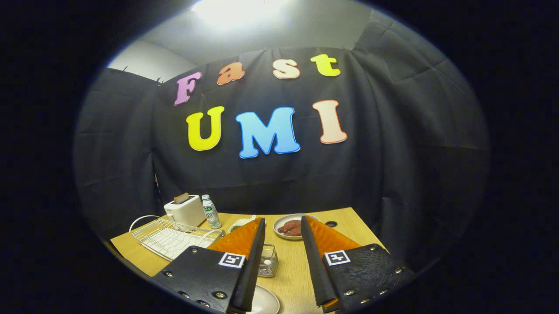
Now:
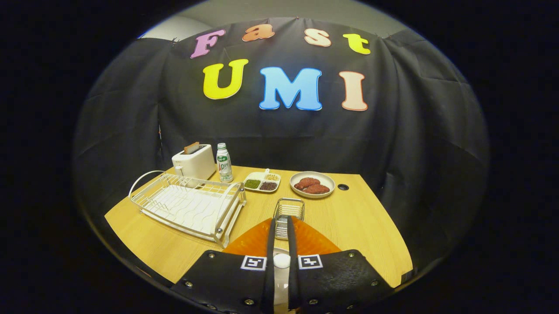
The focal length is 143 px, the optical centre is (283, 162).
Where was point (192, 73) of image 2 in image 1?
[177, 121]
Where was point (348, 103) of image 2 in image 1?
[326, 137]
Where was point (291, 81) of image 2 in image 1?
[266, 125]
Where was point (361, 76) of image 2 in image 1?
[335, 103]
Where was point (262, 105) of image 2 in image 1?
[242, 155]
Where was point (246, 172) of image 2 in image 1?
[234, 219]
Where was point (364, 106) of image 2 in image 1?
[343, 136]
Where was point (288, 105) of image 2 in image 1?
[266, 151]
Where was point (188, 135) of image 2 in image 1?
[181, 185]
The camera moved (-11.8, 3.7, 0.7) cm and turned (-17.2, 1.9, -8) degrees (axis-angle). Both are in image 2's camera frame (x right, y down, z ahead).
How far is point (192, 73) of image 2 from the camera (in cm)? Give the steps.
Match in image 1: (177, 121)
Lens distortion: too large to triangulate
Depth ≈ 62.6 cm
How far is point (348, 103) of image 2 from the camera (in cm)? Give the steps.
Match in image 1: (326, 137)
Lens distortion: too large to triangulate
Depth ≈ 69.2 cm
